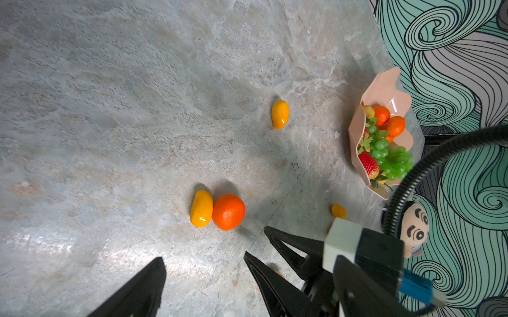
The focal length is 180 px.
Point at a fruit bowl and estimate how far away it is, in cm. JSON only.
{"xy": [381, 94], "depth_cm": 40.4}
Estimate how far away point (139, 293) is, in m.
0.07
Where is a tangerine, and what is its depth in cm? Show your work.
Location: (228, 215)
Endpoints: (214, 203), (241, 221)
Size in pixels = sqrt((241 - 214)^2 + (221 - 203)^2) = 32 px
Real size ≈ 4.0 cm
Distance = focal length * real size / size in pixels = 180 * 4.0 / 32 = 22.5 cm
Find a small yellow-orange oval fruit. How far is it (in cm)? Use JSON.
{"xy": [281, 108], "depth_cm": 25.9}
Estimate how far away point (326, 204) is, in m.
0.37
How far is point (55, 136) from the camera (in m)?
0.15
